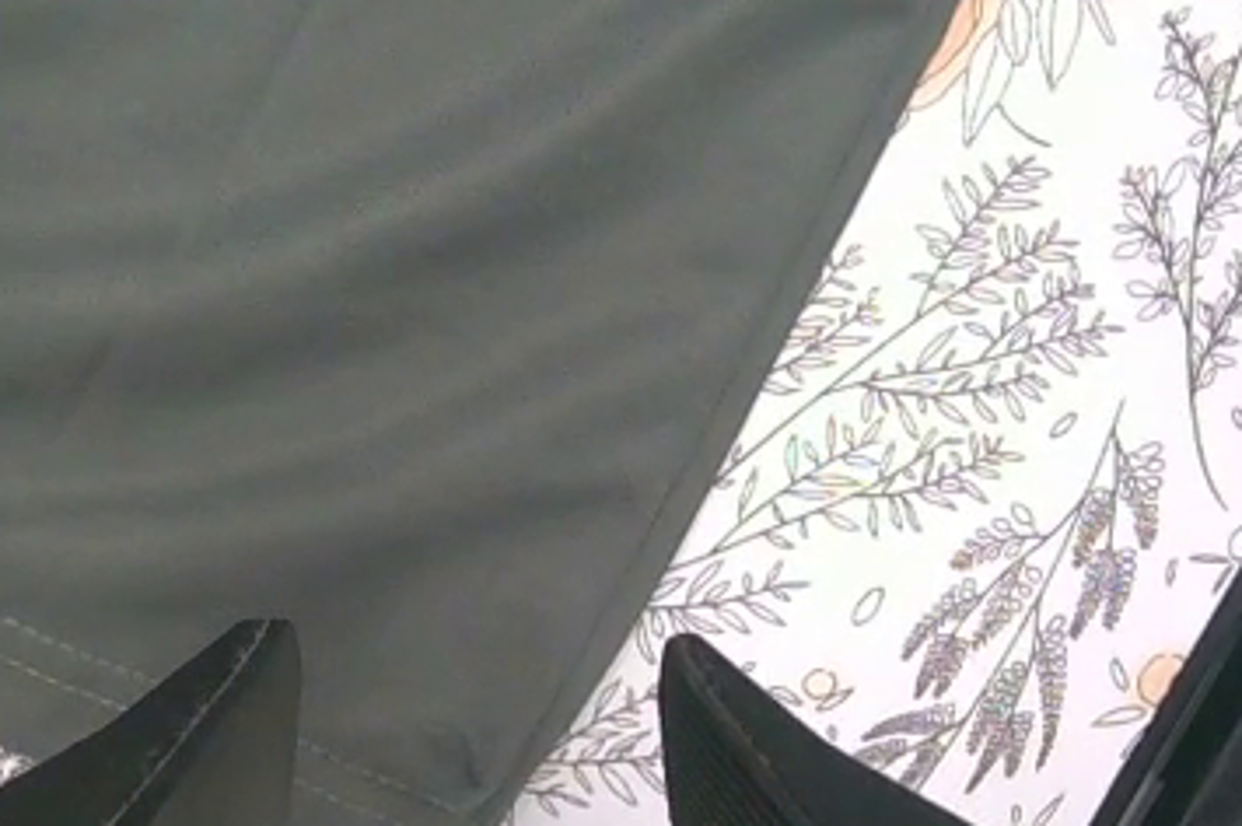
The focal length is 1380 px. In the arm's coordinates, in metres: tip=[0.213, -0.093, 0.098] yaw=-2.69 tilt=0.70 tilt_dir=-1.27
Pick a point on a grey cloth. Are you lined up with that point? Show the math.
Grey cloth: pixel (92, 148)
Where the gripper would land if lowered vertically: (413, 505)
Gap right in the image ≈ -0.050 m
Gap up in the image ≈ 0.059 m
Image right, in the arm's axes = (cos(yaw), sin(yaw)) = (cos(-2.69), sin(-2.69)) = (-0.900, -0.436)
Image up, in the arm's axes = (-sin(yaw), cos(yaw)) = (0.436, -0.900)
Move = gap right * image right + gap up * image up = -0.050 * (-0.900, -0.436) + 0.059 * (0.436, -0.900) = (0.071, -0.031) m
Goal = tip + move = (0.213, -0.093) + (0.071, -0.031) = (0.284, -0.124) m
Length of the move = sqrt(0.071^2 + (-0.031)^2) = 0.077 m
Lined up (within 0.02 m)? 0.077 >= 0.02, so no
